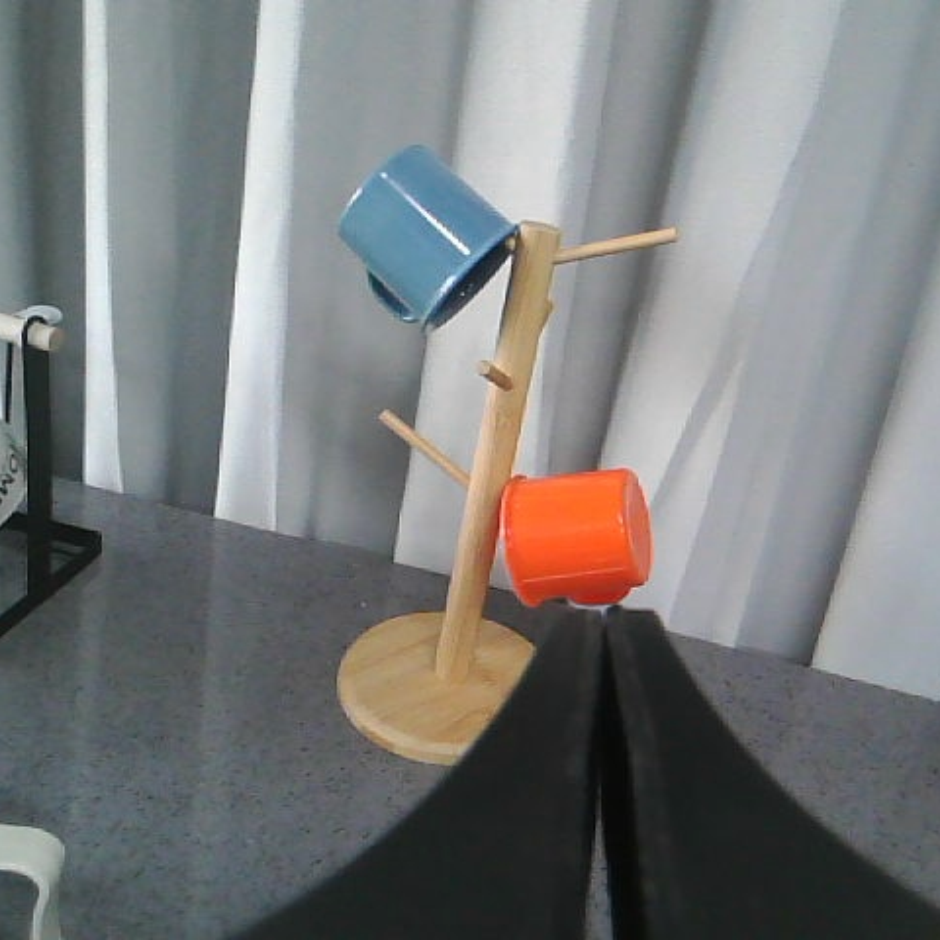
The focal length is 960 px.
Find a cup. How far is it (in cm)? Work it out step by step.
Position in the image: (425, 235)
Endpoints: (360, 186), (479, 291)
Apparent size = √((479 - 360)² + (291 - 186)²) = 159 px
True size ≈ 7.7 cm
Depth = focal length · true size / apparent size = 960 · 7.7 / 159 = 46.5 cm
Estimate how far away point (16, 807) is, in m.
0.45
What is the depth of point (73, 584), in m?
0.61
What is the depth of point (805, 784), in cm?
58.5
